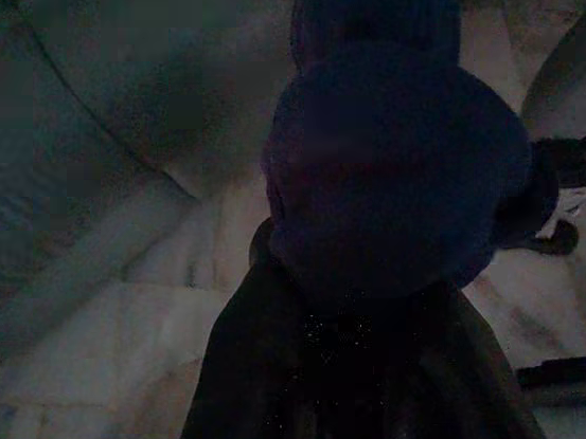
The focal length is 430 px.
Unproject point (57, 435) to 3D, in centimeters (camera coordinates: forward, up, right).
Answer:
(81.6, -40.1, -43.6)

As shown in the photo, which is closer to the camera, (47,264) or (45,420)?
(47,264)

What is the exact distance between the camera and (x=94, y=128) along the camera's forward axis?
1.672 ft

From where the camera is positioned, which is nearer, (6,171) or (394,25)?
(394,25)

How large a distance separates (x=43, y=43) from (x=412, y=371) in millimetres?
607

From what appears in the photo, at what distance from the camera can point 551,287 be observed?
26.09 inches

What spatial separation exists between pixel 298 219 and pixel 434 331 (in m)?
0.025

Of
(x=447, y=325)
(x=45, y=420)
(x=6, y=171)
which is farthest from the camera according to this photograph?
(x=45, y=420)

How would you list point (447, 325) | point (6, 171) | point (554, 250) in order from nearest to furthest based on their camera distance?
point (447, 325), point (6, 171), point (554, 250)

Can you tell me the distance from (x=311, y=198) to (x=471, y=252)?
2.5 centimetres

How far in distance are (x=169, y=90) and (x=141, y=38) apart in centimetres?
6.5

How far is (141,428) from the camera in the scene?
772 mm

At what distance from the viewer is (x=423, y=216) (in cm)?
5.7

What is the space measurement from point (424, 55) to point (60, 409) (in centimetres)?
97.4

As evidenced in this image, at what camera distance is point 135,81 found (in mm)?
511

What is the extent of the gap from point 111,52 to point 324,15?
51.0 centimetres

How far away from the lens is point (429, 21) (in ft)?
0.221

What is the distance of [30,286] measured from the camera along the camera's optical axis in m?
0.615

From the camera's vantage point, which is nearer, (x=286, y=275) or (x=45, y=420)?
(x=286, y=275)

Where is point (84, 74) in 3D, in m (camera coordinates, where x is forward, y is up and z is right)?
(0.500, 0.167, -0.240)

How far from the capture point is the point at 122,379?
0.813 metres

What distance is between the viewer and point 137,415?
783mm

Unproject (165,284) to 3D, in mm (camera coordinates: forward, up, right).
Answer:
(848, -126, -246)
